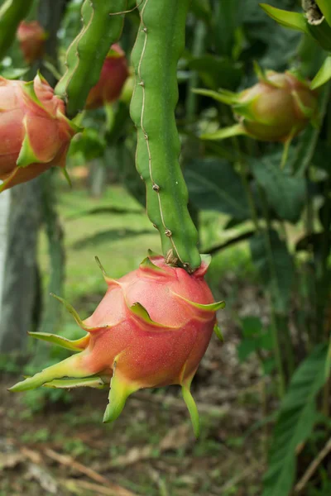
The depth of the green leaf located at (273,267) is 51.7 inches.
The object referred to as the green tip of fruit located at (191,409) is roughly 1.7 inches long.
